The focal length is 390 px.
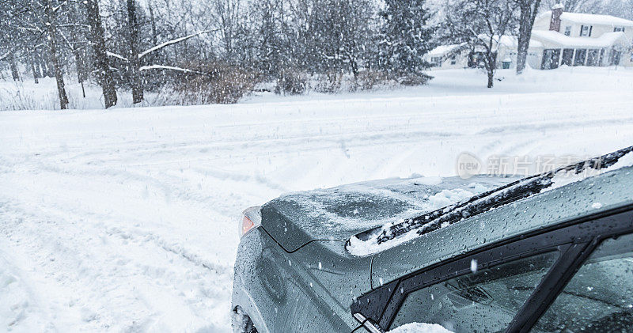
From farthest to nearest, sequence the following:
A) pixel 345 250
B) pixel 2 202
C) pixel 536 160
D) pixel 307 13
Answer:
pixel 307 13 → pixel 536 160 → pixel 2 202 → pixel 345 250

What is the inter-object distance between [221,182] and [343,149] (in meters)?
2.63

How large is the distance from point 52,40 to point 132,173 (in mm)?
17516

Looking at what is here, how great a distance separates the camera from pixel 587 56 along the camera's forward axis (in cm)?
4831

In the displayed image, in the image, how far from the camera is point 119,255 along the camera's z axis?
3.81 metres

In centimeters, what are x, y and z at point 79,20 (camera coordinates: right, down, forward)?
(-1804, -1108, 2998)

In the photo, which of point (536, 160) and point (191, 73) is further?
point (191, 73)

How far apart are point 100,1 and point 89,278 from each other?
17066 millimetres

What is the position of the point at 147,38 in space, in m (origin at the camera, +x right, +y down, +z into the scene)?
(-11.76, -8.92, 27.42)

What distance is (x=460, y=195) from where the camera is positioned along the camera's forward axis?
2.32m

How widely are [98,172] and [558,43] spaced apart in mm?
52760

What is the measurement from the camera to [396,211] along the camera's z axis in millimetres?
2209

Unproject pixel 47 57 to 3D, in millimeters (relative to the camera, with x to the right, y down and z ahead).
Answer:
(-28964, -11773, 42469)

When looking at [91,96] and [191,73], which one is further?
[91,96]

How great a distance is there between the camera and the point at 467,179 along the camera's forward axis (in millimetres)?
3084

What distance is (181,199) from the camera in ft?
17.3

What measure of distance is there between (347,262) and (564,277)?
2.57 ft

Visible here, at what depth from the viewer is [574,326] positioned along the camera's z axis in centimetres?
117

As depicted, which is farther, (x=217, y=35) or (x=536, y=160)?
(x=217, y=35)

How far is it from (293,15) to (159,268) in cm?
3486

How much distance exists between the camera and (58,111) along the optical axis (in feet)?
38.3

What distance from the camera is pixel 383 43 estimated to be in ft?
93.0

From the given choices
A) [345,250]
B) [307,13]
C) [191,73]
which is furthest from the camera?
[307,13]
